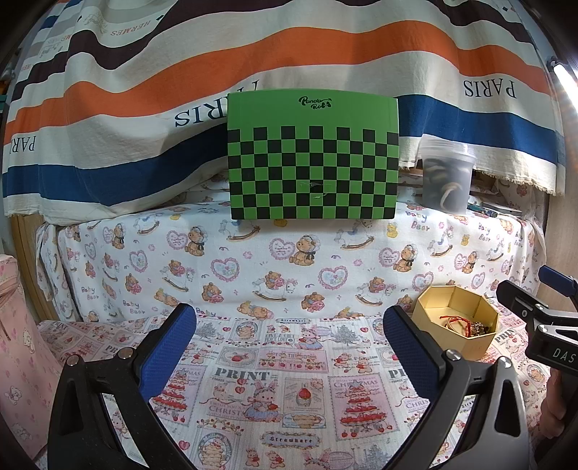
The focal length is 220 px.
how far away is point (x=313, y=313) from the camera in this shot
Answer in a sentence.
Answer: The z-distance from the camera to point (x=313, y=313) is 279 mm.
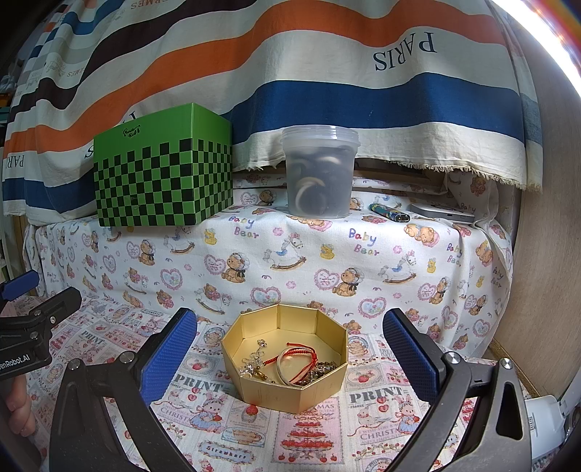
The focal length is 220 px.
how far away is point (x=427, y=78) from the camera in this shot
Answer in a sentence.
Answer: The z-distance from the camera to point (x=427, y=78) is 164 mm.
